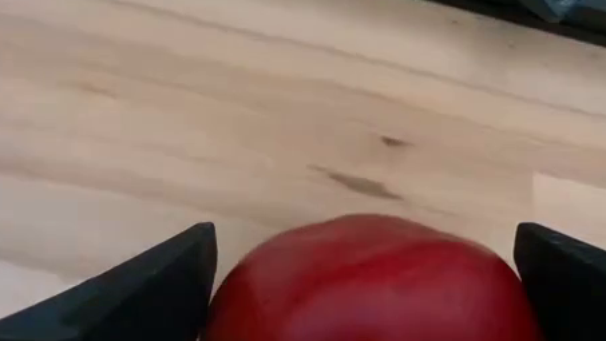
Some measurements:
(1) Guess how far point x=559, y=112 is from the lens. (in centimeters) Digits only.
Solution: 16.8
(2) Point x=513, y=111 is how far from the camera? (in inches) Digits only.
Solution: 6.5
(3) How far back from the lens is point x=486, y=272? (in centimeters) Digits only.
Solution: 8.2
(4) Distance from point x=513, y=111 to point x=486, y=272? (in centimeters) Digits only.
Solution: 10.6
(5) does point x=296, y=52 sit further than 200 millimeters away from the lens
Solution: no
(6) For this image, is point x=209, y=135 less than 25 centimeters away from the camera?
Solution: yes
